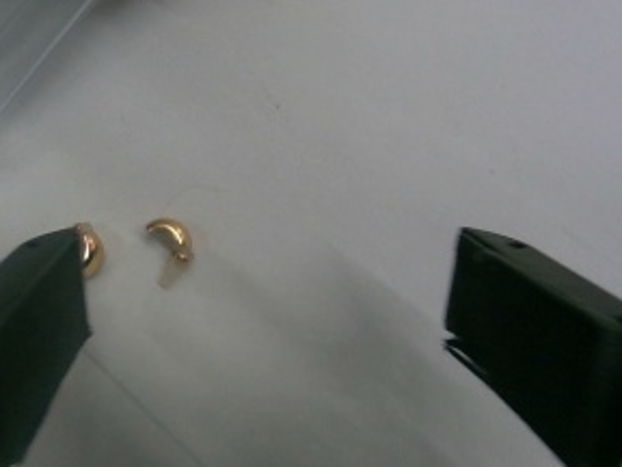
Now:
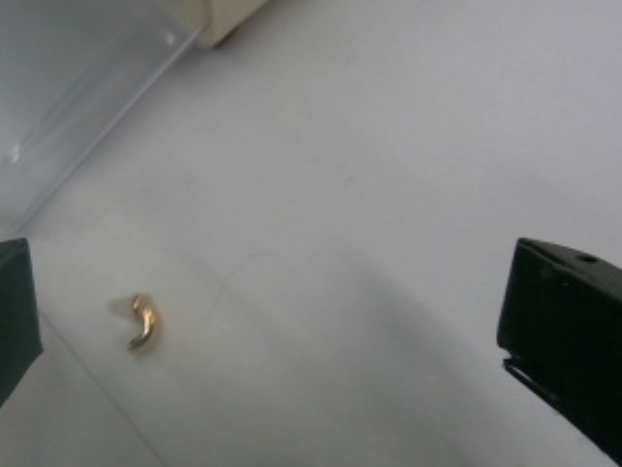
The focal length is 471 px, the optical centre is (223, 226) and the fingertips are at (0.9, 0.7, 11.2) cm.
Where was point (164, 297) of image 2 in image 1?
[105, 224]
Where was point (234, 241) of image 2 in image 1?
[171, 170]
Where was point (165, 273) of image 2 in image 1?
[105, 204]
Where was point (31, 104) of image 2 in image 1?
out of view
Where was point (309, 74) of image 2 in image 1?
[235, 12]
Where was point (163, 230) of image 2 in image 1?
[101, 163]
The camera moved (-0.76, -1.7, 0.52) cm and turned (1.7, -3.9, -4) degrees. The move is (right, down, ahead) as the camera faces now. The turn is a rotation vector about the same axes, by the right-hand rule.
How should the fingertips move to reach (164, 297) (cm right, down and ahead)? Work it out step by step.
Same point in image 1: (105, 224)
Lens distortion: small
Corrected for the turn = (105, 224) rotated by (-1.7, 3.9, 4) degrees = (138, 231)
Parallax in y = 231 − 297 = -66 px
Pixels from centre = 231 − 226 = 5 px
Depth = (focal length × move down − pixels from centre × move ahead) ÷ parallax = (471 × (-1.7) − 5 × 0.52) ÷ (-66) = (-800.7 − 2.6) ÷ (-66) = -803.3 ÷ (-66) = 12.2 cm
Right of the camera = (x − centre x) × depth ÷ focal length = (164 − 223) × 12.2 ÷ 471 = -1.5 cm
Down from the camera = (y − centre y) × depth ÷ focal length = (297 − 226) × 12.2 ÷ 471 = 1.8 cm
Offset = (right, down, depth) − fingertips = (-1.5, 1.8, 12.2) − (0.9, 0.7, 11.2) = (-2.4, 1.1, 1.0) cm
Between the fingers? maybe
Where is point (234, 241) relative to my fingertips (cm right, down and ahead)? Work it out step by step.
Same point in image 1: (171, 170)
Lens distortion: small
Corrected for the turn = (171, 170) rotated by (-1.7, 3.9, 4) degrees = (207, 182)
Parallax in y = 182 − 241 = -59 px
Pixels from centre = 182 − 226 = -44 px
Depth = (focal length × move down − pixels from centre × move ahead) ÷ parallax = (471 × (-1.7) − (-44) × 0.52) ÷ (-59) = (-800.7 − (-22.88)) ÷ (-59) = -777.82 ÷ (-59) = 13.2 cm
Right of the camera = (x − centre x) × depth ÷ focal length = (234 − 223) × 13.2 ÷ 471 = 0.3 cm
Down from the camera = (y − centre y) × depth ÷ focal length = (241 − 226) × 13.2 ÷ 471 = 0.4 cm
Offset = (right, down, depth) − fingertips = (0.3, 0.4, 13.2) − (0.9, 0.7, 11.2) = (-0.6, -0.3, 2.0) cm
Between the fingers? no
